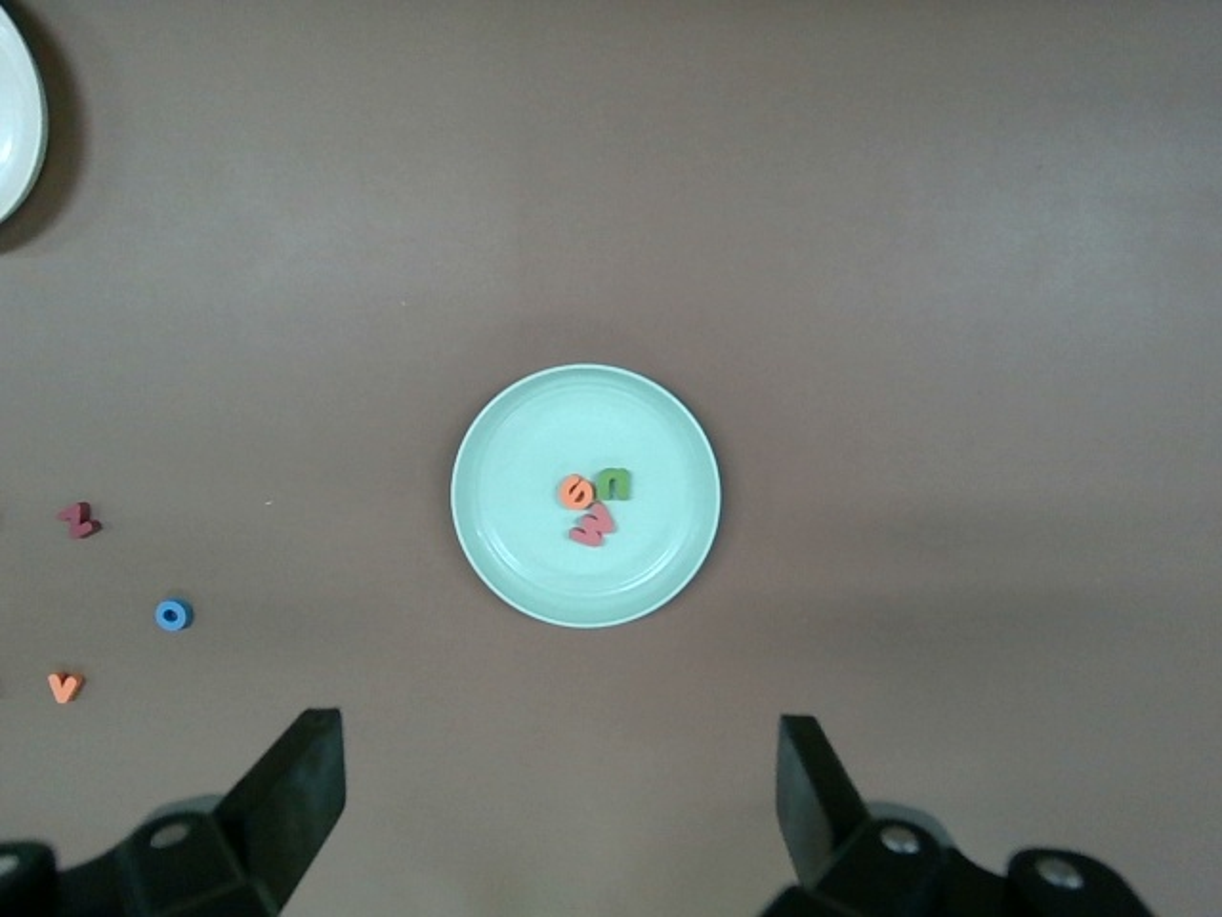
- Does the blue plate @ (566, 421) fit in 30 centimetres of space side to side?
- yes
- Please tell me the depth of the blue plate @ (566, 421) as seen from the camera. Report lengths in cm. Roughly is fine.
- About 56 centimetres.
